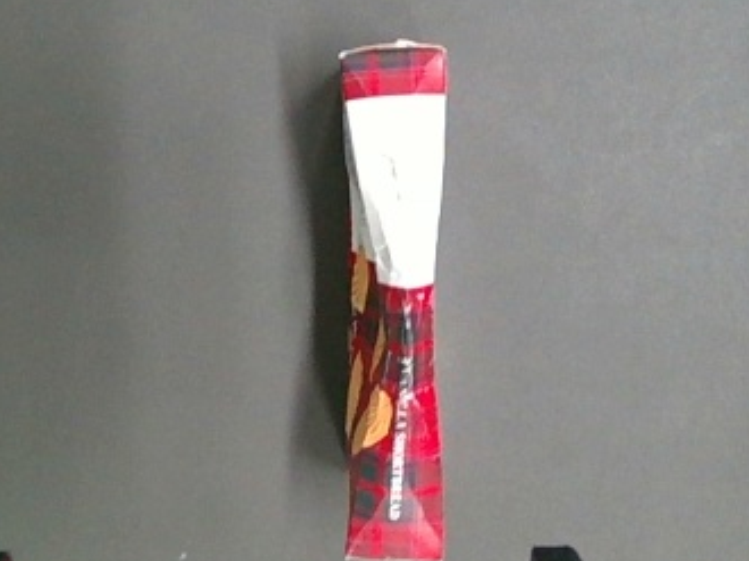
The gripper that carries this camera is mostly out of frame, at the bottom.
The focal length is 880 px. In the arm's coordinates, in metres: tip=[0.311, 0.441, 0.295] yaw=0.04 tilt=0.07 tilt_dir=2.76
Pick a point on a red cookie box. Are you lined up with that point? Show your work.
Red cookie box: pixel (396, 314)
Spot straight below the gripper: (342, 299)
Offset right in the picture ~ 0.026 m
Offset up in the picture ~ 0.012 m
Picture right, in the arm's axes = (cos(yaw), sin(yaw)) = (cos(0.04), sin(0.04)) = (0.999, 0.040)
Picture up, in the arm's axes = (-sin(yaw), cos(yaw)) = (-0.040, 0.999)
Move = offset right * picture right + offset up * picture up = 0.026 * (0.999, 0.040) + 0.012 * (-0.040, 0.999) = (0.025, 0.013) m
New position = tip + move = (0.311, 0.441) + (0.025, 0.013) = (0.336, 0.454) m
Distance to move = sqrt(0.025**2 + 0.013**2) = 0.028 m
Lined up (within 0.02 m)? 0.028 >= 0.02, so no
